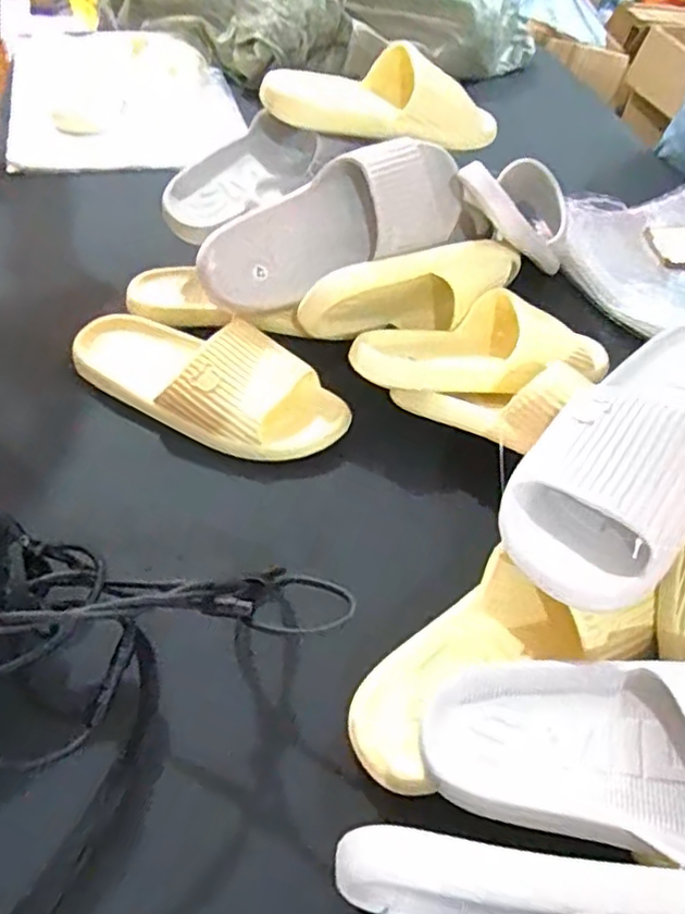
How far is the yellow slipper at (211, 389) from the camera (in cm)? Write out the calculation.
Opposite edges: (97, 318), (336, 442)
Actual span parallel to the image plane ≈ 24.0 cm
Span in pixels = √((336 − 97)² + (442 − 318)²) = 269 px
Focal length ≈ 710 px
Distance from the camera = focal length × actual span / span in pixels = 710 × 24.0 / 269 = 63.3 cm
